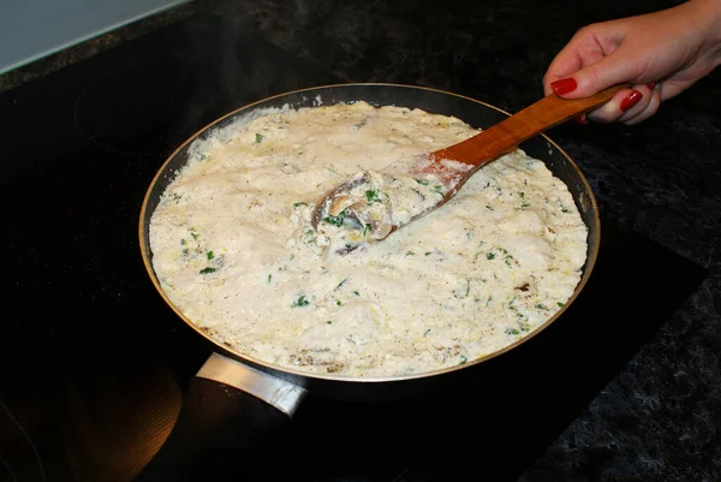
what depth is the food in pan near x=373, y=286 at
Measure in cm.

About 53.4 cm.

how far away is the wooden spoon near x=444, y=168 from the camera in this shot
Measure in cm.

About 57.6 cm.

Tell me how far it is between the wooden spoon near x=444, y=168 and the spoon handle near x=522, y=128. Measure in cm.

About 6.0 cm.

